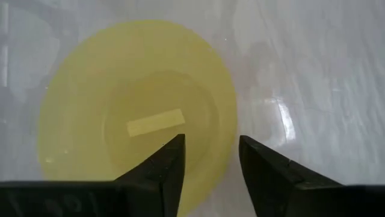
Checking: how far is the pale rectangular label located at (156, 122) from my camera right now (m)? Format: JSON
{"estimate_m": 0.156}

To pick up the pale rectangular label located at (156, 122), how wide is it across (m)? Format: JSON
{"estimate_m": 0.013}

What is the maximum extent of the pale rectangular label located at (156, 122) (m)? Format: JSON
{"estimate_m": 0.047}

